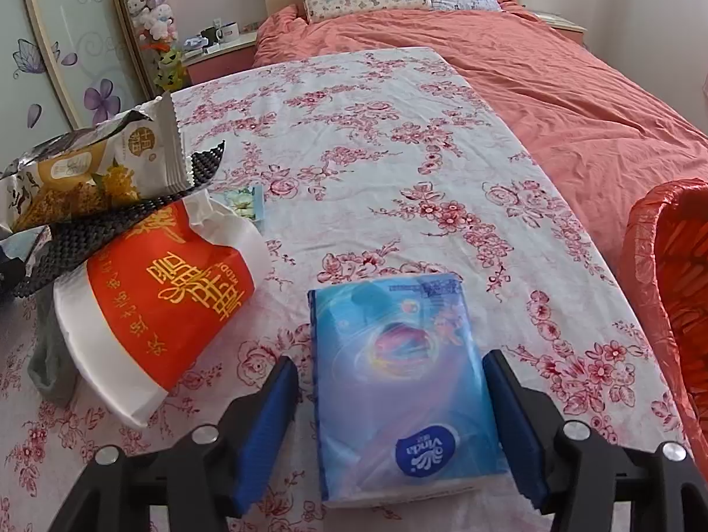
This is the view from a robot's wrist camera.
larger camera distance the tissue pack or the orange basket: The orange basket.
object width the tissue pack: 5.1 cm.
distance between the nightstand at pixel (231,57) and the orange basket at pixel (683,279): 201.7 cm.
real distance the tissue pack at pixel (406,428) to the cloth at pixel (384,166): 15.3 cm.
